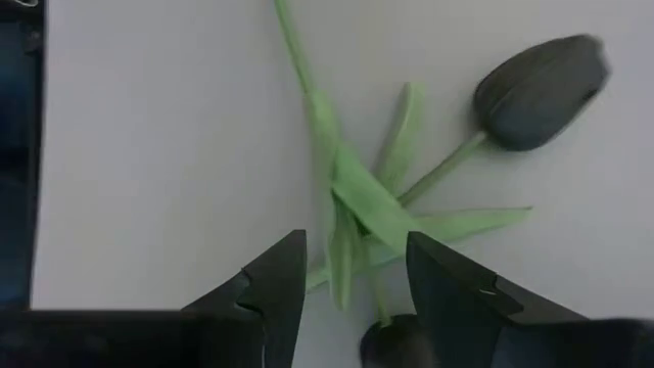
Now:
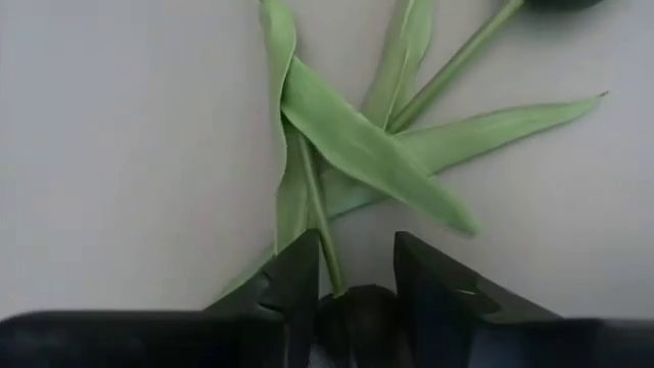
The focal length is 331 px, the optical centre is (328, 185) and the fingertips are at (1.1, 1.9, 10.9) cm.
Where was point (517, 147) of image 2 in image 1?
[474, 240]
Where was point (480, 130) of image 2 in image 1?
[453, 222]
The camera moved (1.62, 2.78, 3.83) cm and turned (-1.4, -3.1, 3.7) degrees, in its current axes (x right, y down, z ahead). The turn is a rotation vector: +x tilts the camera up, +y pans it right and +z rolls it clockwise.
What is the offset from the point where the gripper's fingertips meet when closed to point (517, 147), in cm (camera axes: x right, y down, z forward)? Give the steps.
Same point in image 1: (474, 240)
Lens distortion: small
Without the rotation = (474, 240) rotated by (1.4, 3.1, -3.7) degrees = (498, 223)
Shift in y = 223 − 147 = 76 px
Pixels from centre = 223 − 185 = 38 px
Depth = (focal length × move down − pixels from centre × move ahead) / shift = (331 × 2.78 − 38 × 3.83) / 76 = (920.18 − 145.54) / 76 = 774.64 / 76 = 10.2 cm
Right of the camera = (x − centre x) × depth / focal length = (517 − 328) × 10.2 / 331 = 5.8 cm
Down from the camera = (y − centre y) × depth / focal length = (147 − 185) × 10.2 / 331 = -1.2 cm
Offset = (right, down, depth) − fingertips = (5.8, -1.2, 10.2) − (1.1, 1.9, 10.9) = (4.7, -3.1, -0.7) cm
Is that point where the fingertips would close? no
